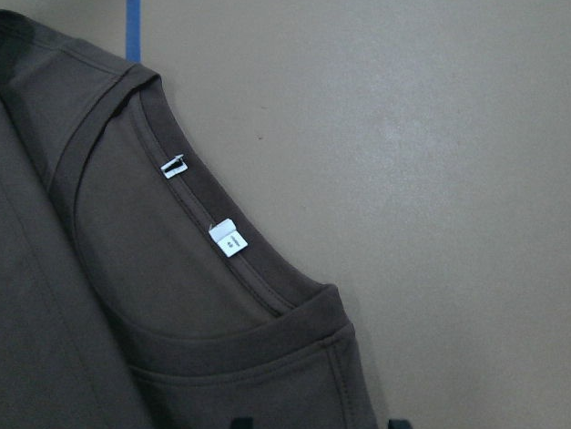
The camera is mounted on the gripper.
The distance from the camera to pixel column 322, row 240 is 21.6 centimeters.
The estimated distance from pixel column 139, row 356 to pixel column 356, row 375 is 10.3 centimeters.
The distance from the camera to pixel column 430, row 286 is 20.1 centimeters.
